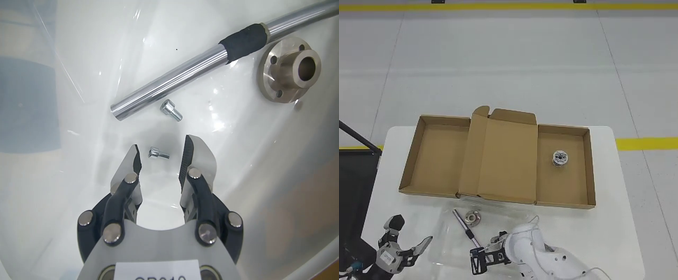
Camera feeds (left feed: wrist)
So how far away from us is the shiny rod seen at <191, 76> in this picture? 4.5 inches.
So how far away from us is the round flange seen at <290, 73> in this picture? 3.7 inches.
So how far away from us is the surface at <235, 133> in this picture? 5.7 inches.
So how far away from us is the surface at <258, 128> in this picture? 5.6 inches.
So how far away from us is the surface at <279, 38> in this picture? 4.0 inches.
